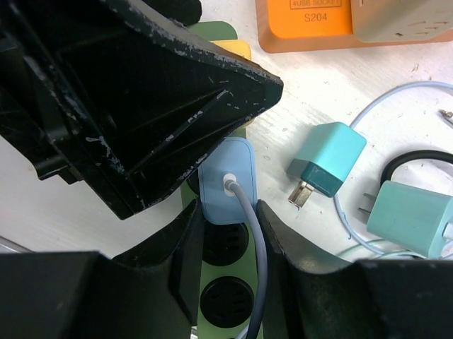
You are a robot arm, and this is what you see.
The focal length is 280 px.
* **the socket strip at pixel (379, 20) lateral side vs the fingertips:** right
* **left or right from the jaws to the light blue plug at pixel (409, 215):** right
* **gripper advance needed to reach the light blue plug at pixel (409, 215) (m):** 0.014
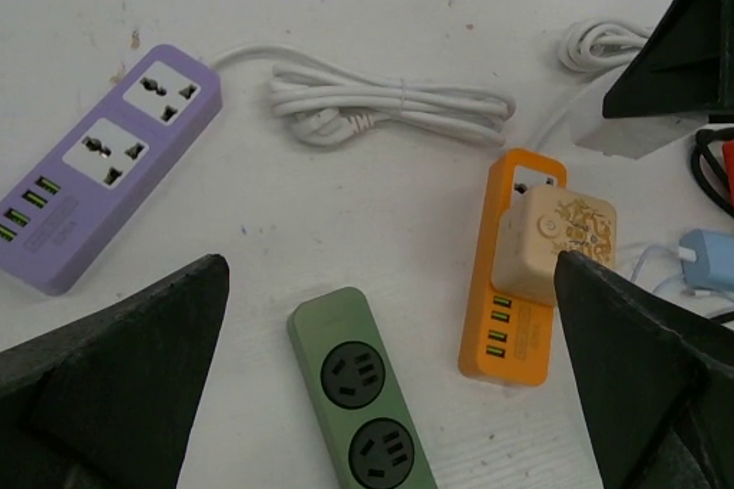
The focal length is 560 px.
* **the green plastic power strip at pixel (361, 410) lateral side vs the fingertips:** left
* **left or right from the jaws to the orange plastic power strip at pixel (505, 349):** right
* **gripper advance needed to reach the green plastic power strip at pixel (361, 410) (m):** 0.025
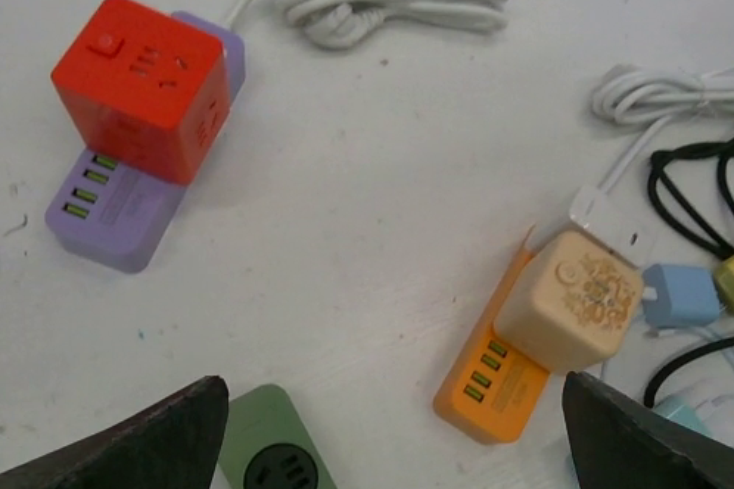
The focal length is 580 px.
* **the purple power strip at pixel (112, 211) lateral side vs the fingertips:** left
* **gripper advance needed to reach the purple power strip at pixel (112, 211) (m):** 0.152
